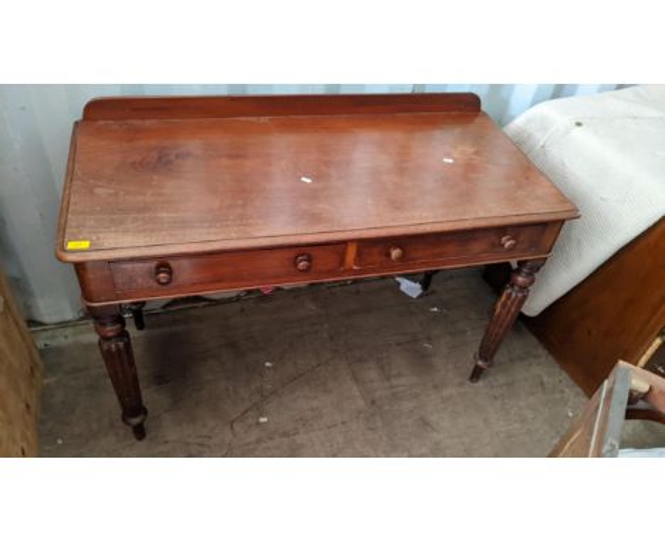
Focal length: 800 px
which farther the drawer at pixel (226,272) vs the point at (368,439): the point at (368,439)
distance between the drawer at pixel (226,272) and the table apron at pixel (310,265): 0.19 meters
the table apron at pixel (310,265) camera distance: 1.84 meters
3D distance between the point at (24,263) and the point at (330,249): 1.02 meters
the point at (330,249)-the point at (24,263) closer to camera: the point at (330,249)
depth at the point at (543,149): 2.35 meters
